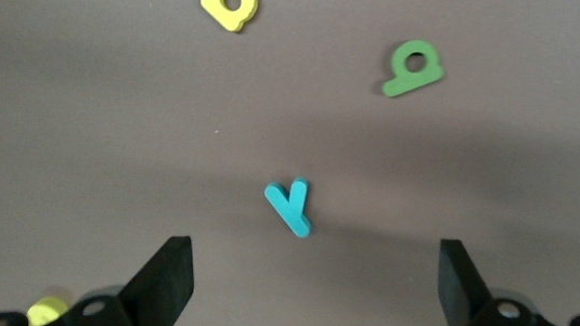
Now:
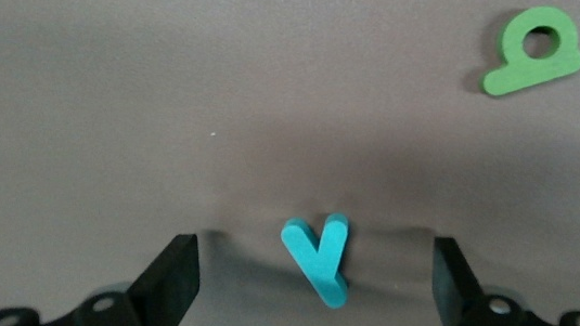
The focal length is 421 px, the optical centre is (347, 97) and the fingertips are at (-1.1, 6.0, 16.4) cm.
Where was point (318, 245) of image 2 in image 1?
[288, 198]
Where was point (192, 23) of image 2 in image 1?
[197, 61]
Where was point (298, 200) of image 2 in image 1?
[274, 170]
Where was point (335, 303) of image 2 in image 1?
[302, 234]
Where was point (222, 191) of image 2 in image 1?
[224, 167]
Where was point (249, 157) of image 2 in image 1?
[241, 144]
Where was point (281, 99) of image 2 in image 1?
[259, 106]
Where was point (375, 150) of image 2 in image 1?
[321, 135]
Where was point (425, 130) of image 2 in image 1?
[351, 120]
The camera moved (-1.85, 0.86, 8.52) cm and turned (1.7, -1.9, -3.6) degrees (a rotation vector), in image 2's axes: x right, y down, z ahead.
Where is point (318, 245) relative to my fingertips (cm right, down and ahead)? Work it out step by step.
In image 1: (288, 198)
Lens distortion: small
Without the rotation = (288, 198) rotated by (-1.7, 1.9, 3.6) degrees = (295, 207)
Parallax in y = 207 - 245 = -38 px
Pixels from centre = 207 - 97 = 110 px
Depth = (focal length * move down - pixels from centre * move ahead) / parallax = (421 * 0.86 - 110 * 8.52) / (-38) = (362.06 - 937.2) / (-38) = -575.14 / (-38) = 15.1 cm
Right of the camera = (x - centre x) * depth / focal length = (318 - 347) * 15.1 / 421 = -1.0 cm
Down from the camera = (y - centre y) * depth / focal length = (245 - 97) * 15.1 / 421 = 5.3 cm
From the fingertips = (right, down, depth) - fingertips = (-1.0, 5.3, 15.1) - (-1.1, 6.0, 16.4) = (0.1, -0.7, -1.3) cm
Between the fingers? yes
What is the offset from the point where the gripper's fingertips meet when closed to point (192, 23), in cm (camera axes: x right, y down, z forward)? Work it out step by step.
In image 1: (197, 61)
Lens distortion: small
Without the rotation = (197, 61) rotated by (-1.7, 1.9, 3.6) degrees = (215, 65)
Parallax in y = 65 - 23 = 42 px
Pixels from centre = 65 - 97 = -32 px
Depth = (focal length * move down - pixels from centre * move ahead) / parallax = (421 * 0.86 - (-32) * 8.52) / 42 = (362.06 - (-272.64)) / 42 = 634.7 / 42 = 15.1 cm
Right of the camera = (x - centre x) * depth / focal length = (192 - 347) * 15.1 / 421 = -5.6 cm
Down from the camera = (y - centre y) * depth / focal length = (23 - 97) * 15.1 / 421 = -2.7 cm
From the fingertips = (right, down, depth) - fingertips = (-5.6, -2.7, 15.1) - (-1.1, 6.0, 16.4) = (-4.5, -8.7, -1.3) cm
Between the fingers? no
